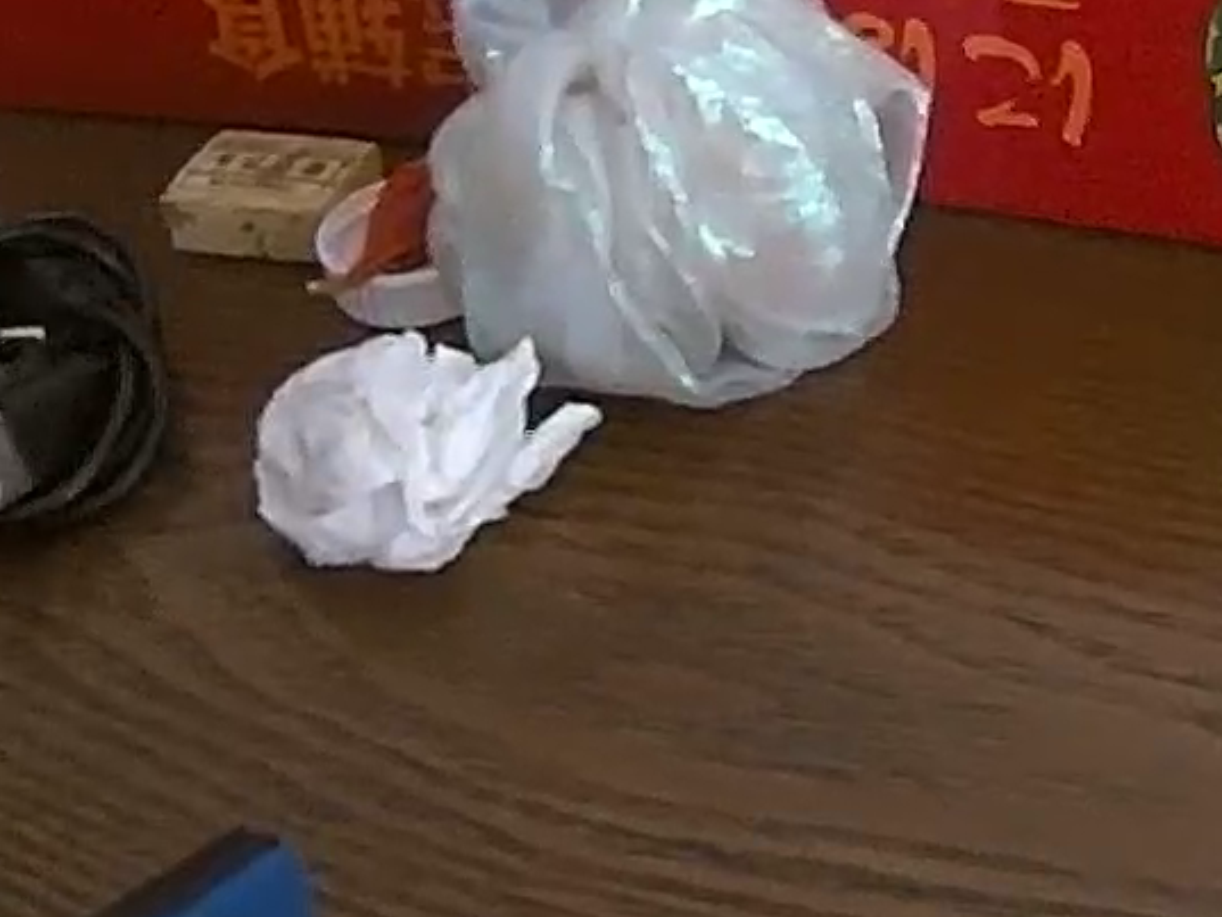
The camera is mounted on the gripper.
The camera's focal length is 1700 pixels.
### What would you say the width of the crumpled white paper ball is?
4.0 centimeters

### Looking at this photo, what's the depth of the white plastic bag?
20.1 centimeters

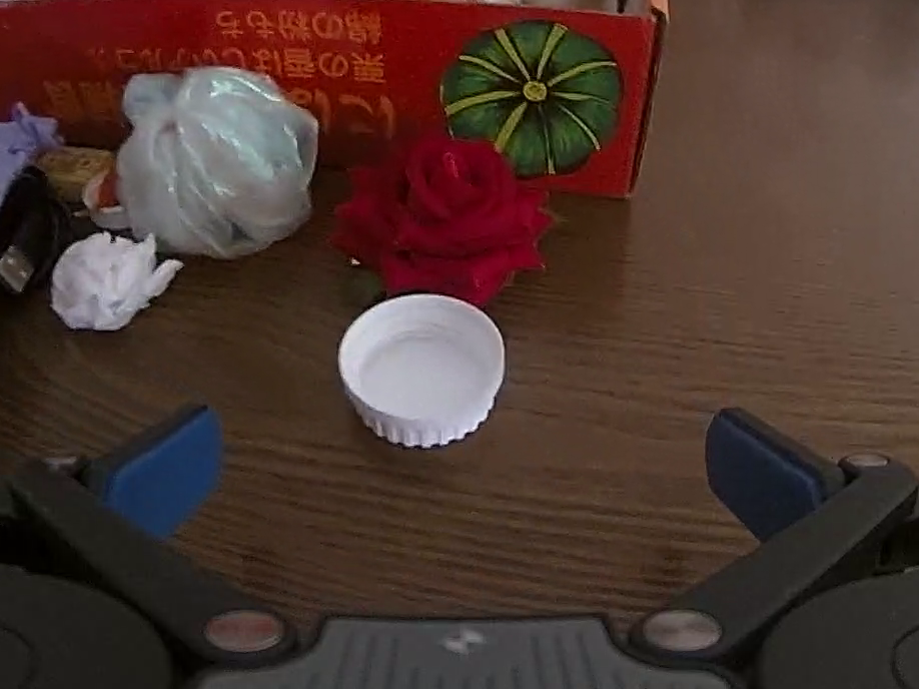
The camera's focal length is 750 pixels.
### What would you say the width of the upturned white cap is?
4.1 centimeters

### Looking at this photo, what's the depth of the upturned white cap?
18.5 centimeters

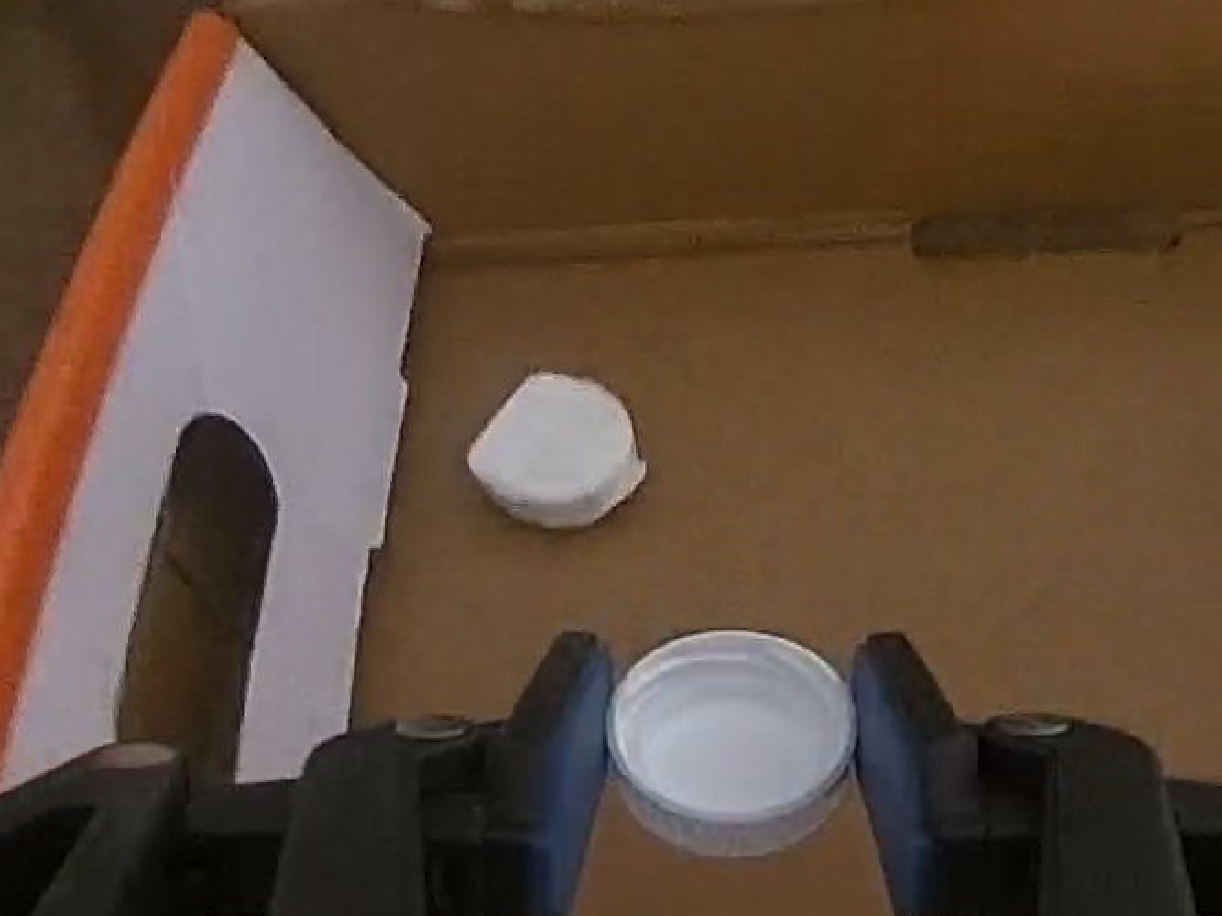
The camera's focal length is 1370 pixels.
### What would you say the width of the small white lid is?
3.0 centimeters

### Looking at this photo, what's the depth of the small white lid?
24.1 centimeters

